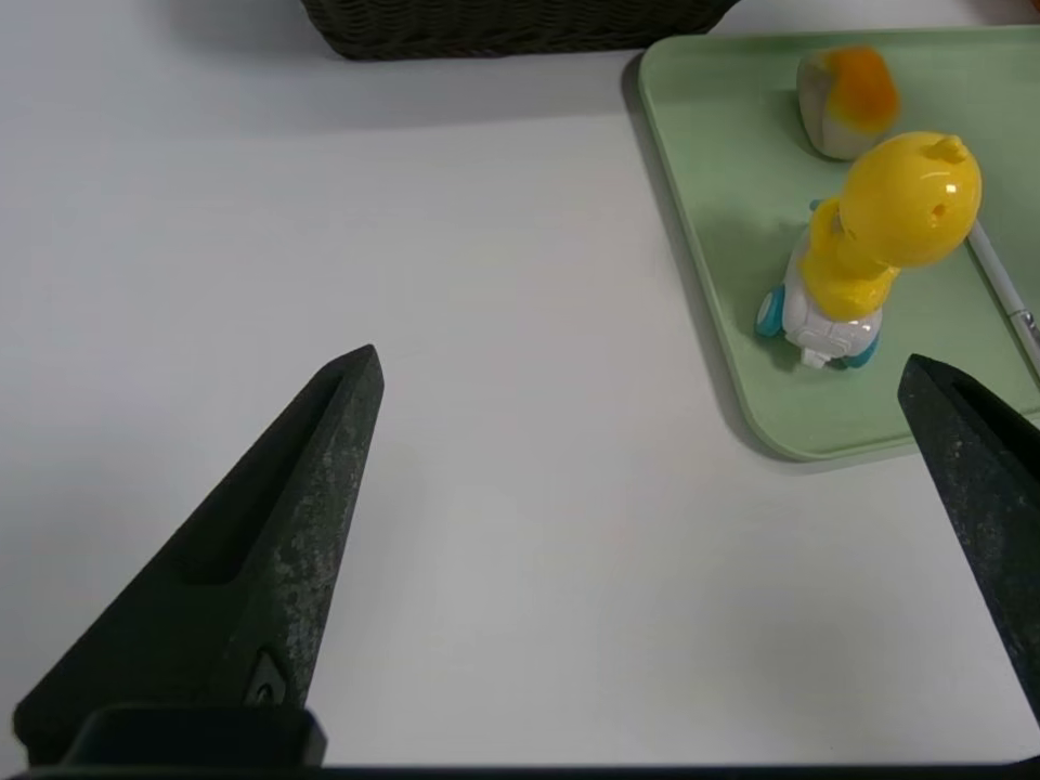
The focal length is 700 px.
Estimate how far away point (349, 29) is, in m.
0.36
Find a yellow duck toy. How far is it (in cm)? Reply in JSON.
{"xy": [886, 229], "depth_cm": 27.3}
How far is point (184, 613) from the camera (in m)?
0.07
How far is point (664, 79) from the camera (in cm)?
41.5
